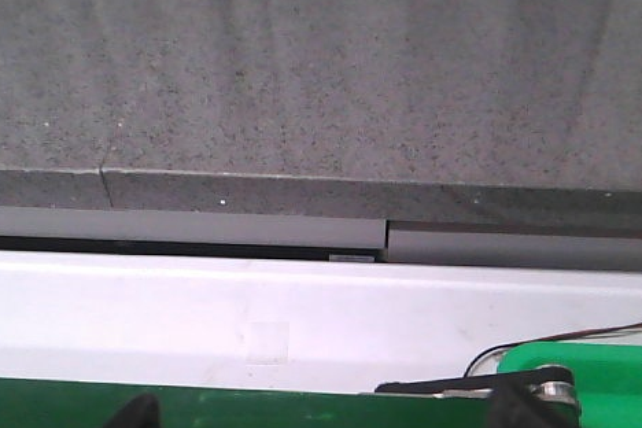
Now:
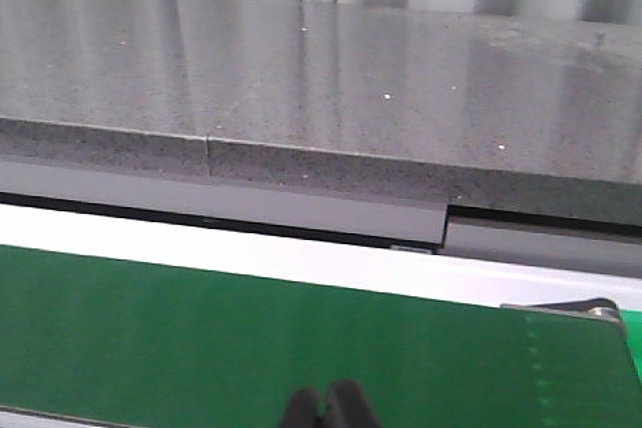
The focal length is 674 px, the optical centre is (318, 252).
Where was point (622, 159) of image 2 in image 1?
[578, 150]
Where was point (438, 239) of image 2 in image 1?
[380, 246]
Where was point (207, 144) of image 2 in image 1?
[102, 177]
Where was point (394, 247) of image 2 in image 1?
[332, 258]
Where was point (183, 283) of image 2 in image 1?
[84, 410]
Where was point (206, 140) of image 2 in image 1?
[99, 173]
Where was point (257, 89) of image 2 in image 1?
[158, 72]
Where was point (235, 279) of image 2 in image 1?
[144, 394]
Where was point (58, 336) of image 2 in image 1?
out of view
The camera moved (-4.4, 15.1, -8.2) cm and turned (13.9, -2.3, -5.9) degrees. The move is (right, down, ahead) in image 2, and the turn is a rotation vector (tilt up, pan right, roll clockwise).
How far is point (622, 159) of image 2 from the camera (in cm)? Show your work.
Same point in image 1: (578, 150)
Lens distortion: small
With the camera's turn undone = (578, 150) rotated by (-13.9, 2.3, 5.9) degrees = (610, 343)
Disparity in y = 343 − 159 = 184 px
Pixels from centre = 343 − 252 = 91 px
Depth = (focal length × move down − pixels from centre × move ahead) / disparity = (674 × 15.1 − 91 × (-8.2)) / 184 = (10177.4 − (-746.2)) / 184 = 10923.6 / 184 = 59.4 cm
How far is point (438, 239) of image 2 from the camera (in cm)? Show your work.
Same point in image 1: (380, 246)
Lens distortion: small
With the camera's turn undone = (380, 246) rotated by (-13.9, 2.3, 5.9) degrees = (401, 421)
Disparity in y = 421 − 239 = 182 px
Pixels from centre = 421 − 252 = 169 px
Depth = (focal length × move down − pixels from centre × move ahead) / disparity = (674 × 15.1 − 169 × (-8.2)) / 182 = (10177.4 − (-1385.8)) / 182 = 11563.2 / 182 = 63.5 cm
